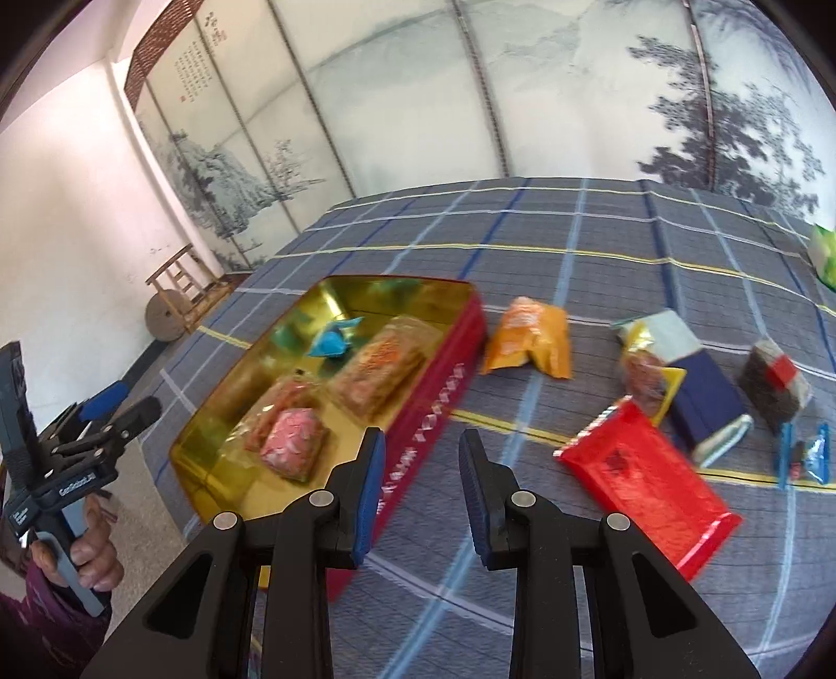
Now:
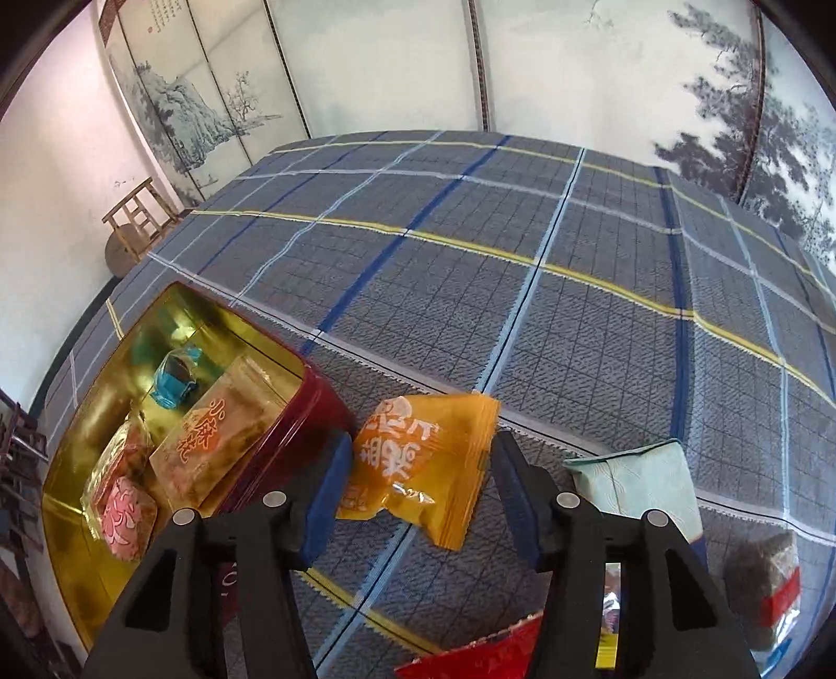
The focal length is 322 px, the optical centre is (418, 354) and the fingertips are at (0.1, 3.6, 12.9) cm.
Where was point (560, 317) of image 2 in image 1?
[590, 273]
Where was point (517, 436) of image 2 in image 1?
[582, 325]
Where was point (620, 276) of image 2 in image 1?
[621, 249]
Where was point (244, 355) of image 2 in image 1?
[396, 317]
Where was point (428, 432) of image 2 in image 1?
[540, 308]
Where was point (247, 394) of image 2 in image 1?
[409, 332]
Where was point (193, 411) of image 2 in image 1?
[366, 347]
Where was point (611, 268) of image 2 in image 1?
[614, 246]
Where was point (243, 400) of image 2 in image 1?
[407, 335]
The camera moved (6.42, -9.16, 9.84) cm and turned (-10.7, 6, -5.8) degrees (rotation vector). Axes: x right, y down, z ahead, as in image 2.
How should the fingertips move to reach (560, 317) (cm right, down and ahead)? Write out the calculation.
In image 1: (590, 273)
Lens distortion: too large to triangulate
Depth by eye ≈ 17.1 cm
Right of the camera ≈ 8.1 cm
Down from the camera ≈ -2.1 cm
From the fingertips = (right, down, depth) - fingertips = (8.1, -2.1, 17.1) - (0.1, 3.6, 12.9) = (8.0, -5.7, 4.2) cm
Between the fingers? no
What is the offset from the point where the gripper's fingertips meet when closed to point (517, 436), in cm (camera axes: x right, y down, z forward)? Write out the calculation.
In image 1: (582, 325)
Lens distortion: small
With the camera's turn undone = (582, 325) rotated by (10.7, -6, 5.8) degrees = (551, 281)
Shift in y = 281 - 436 = -155 px
Pixels from centre = 281 - 354 = -73 px
Depth = (focal length · move down - pixels from centre · move ahead) / shift = (322 · (-9.16) - (-73) · 9.84) / (-155) = (-2949.52 - (-718.32)) / (-155) = -2231.2 / (-155) = 14.4 cm
Right of the camera ≈ 4.7 cm
Down from the camera ≈ 3.9 cm
From the fingertips = (right, down, depth) - fingertips = (4.7, 3.9, 14.4) - (0.1, 3.6, 12.9) = (4.6, 0.3, 1.5) cm
Between the fingers? maybe
